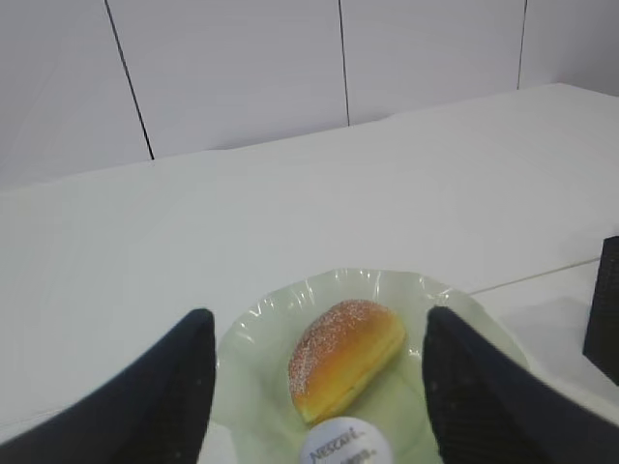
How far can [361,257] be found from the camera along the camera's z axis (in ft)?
1.794

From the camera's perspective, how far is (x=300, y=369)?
34.0 centimetres

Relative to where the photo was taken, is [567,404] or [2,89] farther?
[2,89]

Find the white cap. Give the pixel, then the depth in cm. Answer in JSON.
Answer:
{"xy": [346, 445], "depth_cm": 15.4}

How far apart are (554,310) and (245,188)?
47.4 centimetres

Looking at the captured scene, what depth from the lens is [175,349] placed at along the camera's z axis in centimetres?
9.5

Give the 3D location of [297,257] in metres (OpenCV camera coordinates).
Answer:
(-0.015, 0.050, 0.563)

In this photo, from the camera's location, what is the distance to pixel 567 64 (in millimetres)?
1048

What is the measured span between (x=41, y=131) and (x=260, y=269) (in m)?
0.548

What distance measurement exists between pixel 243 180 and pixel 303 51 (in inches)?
11.50

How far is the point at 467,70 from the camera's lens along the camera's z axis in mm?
999

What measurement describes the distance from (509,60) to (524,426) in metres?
1.078

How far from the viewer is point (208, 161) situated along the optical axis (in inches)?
34.82

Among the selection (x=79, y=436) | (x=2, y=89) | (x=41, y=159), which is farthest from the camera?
(x=41, y=159)

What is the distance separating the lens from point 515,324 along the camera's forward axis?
0.428 metres

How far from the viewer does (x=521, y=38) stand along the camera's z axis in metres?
0.995

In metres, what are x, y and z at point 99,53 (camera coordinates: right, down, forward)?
(-0.356, -0.274, 0.810)

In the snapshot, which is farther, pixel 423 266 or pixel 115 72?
pixel 115 72
